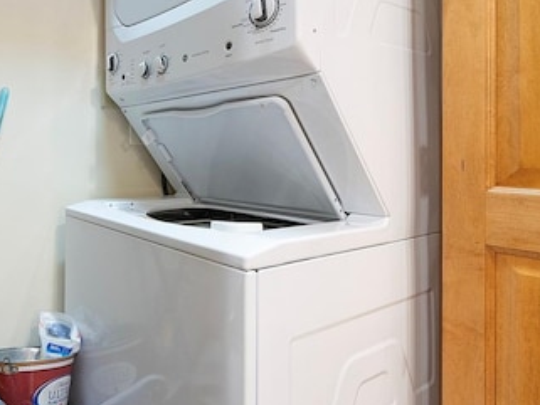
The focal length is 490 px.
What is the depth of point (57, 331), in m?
1.57
